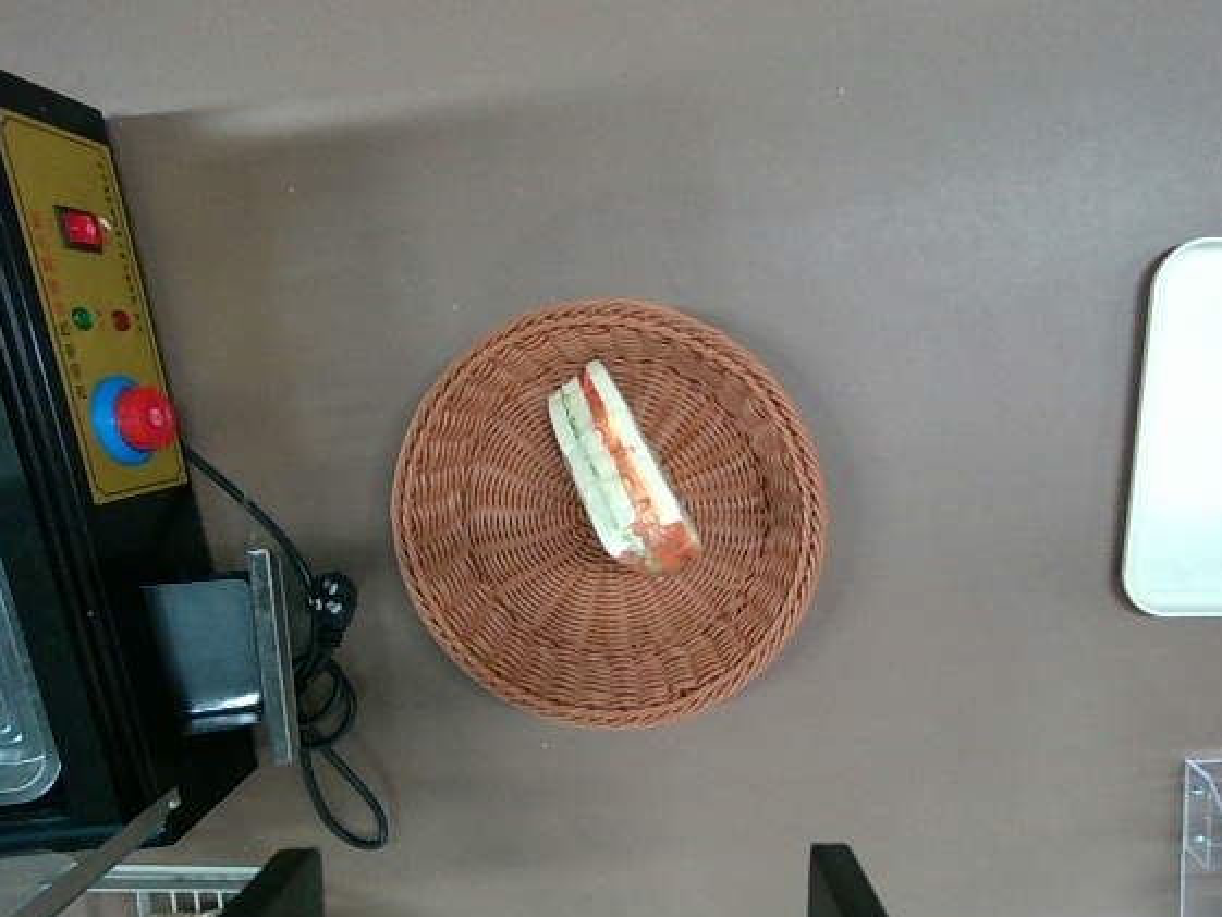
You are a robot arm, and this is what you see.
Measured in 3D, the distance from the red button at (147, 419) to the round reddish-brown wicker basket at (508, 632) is 27.5 centimeters.
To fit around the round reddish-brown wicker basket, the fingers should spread 29.4 centimeters.
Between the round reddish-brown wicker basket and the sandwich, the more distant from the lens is the round reddish-brown wicker basket.
